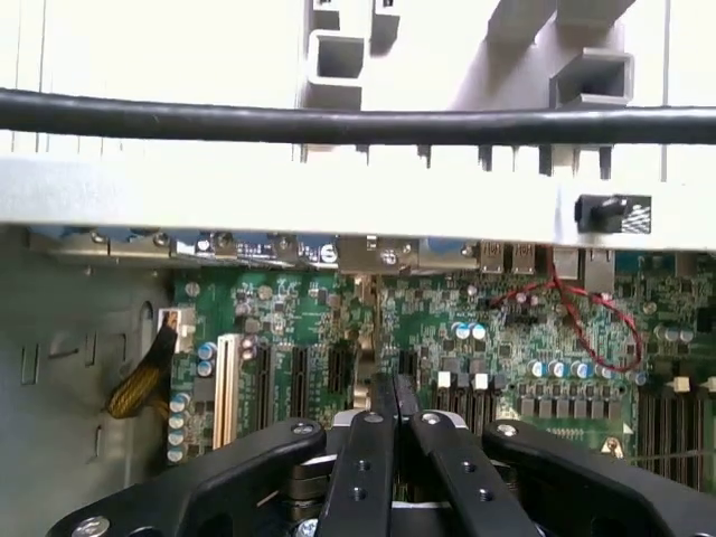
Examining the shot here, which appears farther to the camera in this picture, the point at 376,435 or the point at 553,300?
the point at 553,300

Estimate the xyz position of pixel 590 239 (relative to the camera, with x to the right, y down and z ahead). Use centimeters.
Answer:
(5.8, -0.8, 10.9)

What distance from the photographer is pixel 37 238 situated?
0.465ft

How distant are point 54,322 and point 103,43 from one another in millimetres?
205

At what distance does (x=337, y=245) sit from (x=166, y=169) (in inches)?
2.34

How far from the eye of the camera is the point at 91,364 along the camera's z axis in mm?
186

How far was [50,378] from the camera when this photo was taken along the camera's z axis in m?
0.160

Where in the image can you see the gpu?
(366, 348)

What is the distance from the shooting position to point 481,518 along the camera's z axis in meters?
0.071

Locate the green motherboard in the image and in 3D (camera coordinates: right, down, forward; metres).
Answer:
[503, 324], at (0.086, 0.030, 0.257)

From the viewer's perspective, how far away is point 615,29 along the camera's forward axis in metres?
0.282

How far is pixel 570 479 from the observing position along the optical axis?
0.298 feet

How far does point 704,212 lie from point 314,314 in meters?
0.188

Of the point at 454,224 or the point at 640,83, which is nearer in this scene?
the point at 454,224

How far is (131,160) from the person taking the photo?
0.337ft

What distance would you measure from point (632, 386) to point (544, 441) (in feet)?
0.652

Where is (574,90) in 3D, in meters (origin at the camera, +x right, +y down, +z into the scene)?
(0.132, -0.111, 0.265)

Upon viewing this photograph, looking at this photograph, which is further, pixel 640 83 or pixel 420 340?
pixel 640 83

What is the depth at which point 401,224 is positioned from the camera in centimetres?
10.5
